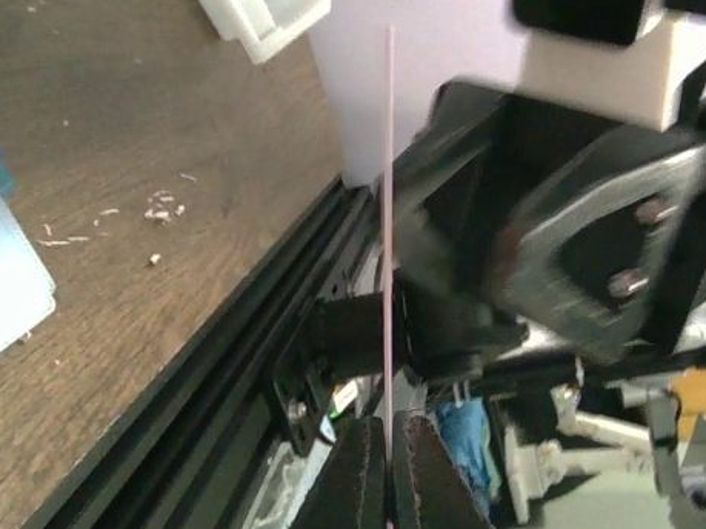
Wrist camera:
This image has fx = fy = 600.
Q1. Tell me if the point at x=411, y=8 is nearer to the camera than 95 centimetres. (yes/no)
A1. Yes

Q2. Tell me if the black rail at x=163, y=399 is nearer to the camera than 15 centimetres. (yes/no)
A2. No

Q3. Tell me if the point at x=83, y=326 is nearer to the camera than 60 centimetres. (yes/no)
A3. Yes

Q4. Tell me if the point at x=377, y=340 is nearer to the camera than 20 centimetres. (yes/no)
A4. No

